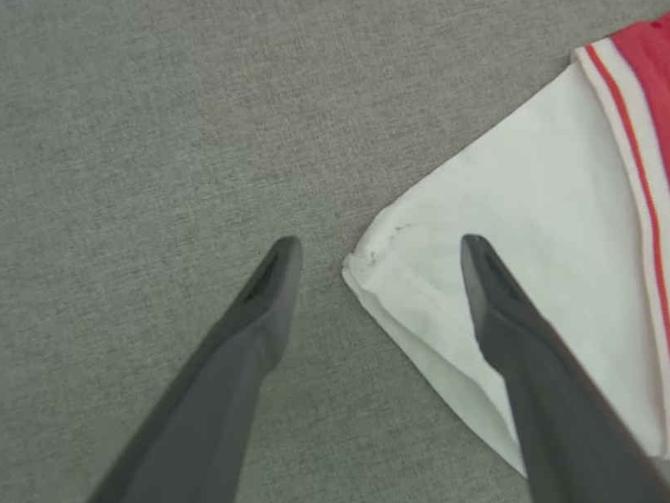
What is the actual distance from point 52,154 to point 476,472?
0.198m

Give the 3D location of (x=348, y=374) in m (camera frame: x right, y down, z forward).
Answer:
(0.005, 0.045, 0.150)

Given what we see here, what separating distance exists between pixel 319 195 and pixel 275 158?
0.022 m

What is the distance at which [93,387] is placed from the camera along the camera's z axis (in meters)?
0.151

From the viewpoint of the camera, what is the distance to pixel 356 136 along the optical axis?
15.0cm

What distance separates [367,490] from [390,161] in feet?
0.401

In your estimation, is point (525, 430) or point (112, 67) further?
point (112, 67)

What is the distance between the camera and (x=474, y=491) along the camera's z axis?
15.3cm

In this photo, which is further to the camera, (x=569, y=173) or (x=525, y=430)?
(x=569, y=173)

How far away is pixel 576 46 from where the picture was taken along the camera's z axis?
0.151 m

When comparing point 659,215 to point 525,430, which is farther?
point 659,215

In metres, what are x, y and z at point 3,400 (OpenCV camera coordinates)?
(-0.119, 0.054, 0.152)

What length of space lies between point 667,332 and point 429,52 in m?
0.142

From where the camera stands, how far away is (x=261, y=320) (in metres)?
0.080

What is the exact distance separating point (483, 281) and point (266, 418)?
10.1 cm

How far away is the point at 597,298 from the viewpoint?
0.483ft

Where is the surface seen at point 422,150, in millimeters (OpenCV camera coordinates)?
(34, -39, 150)

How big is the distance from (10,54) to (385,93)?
0.482 ft

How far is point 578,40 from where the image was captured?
0.495 ft

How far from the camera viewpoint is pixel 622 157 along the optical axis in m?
0.143

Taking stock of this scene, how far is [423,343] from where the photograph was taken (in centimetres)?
15.0
